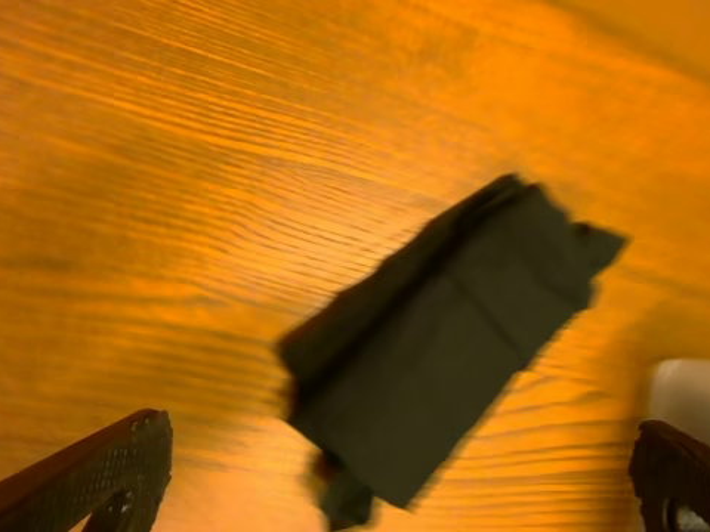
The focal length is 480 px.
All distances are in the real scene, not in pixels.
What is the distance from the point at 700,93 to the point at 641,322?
0.641 ft

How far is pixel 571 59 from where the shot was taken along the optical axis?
331 mm

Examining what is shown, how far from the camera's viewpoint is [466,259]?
25.7 centimetres

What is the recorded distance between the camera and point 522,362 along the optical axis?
27.3 centimetres

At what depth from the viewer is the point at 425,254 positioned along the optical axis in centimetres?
28.4

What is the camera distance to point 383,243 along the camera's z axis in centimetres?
28.9

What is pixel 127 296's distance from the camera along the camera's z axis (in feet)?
0.837

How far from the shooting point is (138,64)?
26.4 centimetres

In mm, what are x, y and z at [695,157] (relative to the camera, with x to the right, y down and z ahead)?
(269, -86, 353)

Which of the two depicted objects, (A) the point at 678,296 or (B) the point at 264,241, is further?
(A) the point at 678,296

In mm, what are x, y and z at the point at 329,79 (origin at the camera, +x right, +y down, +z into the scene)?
(-15, -111, 288)

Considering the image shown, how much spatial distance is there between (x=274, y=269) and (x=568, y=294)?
0.171 metres

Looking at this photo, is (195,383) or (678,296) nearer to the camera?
(195,383)

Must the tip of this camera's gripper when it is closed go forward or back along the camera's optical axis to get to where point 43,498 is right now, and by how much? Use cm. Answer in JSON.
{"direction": "back", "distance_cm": 2.8}

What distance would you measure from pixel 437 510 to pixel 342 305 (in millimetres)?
138

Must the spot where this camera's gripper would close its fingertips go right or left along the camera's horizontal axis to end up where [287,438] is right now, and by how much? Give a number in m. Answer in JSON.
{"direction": "left", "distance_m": 0.045}

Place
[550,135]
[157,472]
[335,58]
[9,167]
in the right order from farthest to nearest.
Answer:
[550,135] → [335,58] → [9,167] → [157,472]

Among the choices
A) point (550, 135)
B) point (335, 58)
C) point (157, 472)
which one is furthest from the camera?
point (550, 135)

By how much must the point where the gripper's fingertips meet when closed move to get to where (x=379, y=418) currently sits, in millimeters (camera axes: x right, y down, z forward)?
(4, 42, 145)

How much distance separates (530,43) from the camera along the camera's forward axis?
0.324 metres

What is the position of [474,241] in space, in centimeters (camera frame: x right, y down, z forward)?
(6.6, -1.3, 26.0)

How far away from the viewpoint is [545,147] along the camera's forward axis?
32.1 cm

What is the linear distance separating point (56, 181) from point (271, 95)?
118mm

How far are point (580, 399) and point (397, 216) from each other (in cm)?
17.8

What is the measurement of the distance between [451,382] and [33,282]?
0.701 feet

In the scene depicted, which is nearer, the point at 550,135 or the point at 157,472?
the point at 157,472

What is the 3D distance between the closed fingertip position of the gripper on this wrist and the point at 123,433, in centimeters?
4.8
